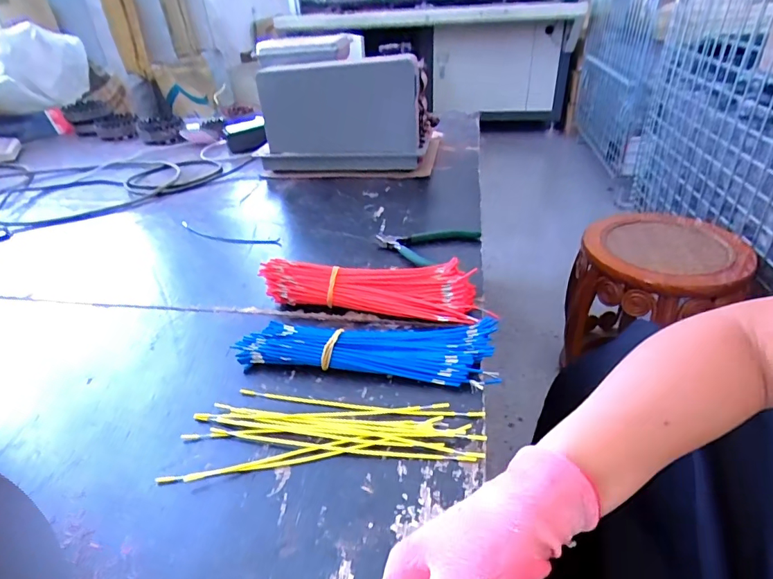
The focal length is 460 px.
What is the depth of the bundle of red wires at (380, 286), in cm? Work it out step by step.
Edges: (266, 291), (475, 291)
Physical size ≈ 24.9 cm
Apparent size = 475 - 266 = 209 px
Depth = focal length * physical size / apparent size = 460 * 24.9 / 209 = 54.8 cm
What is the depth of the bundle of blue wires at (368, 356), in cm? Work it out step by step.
Edges: (236, 356), (493, 351)
Physical size ≈ 26.6 cm
Apparent size = sqrt((493 - 236)^2 + (356 - 351)^2) = 257 px
Depth = focal length * physical size / apparent size = 460 * 26.6 / 257 = 47.6 cm
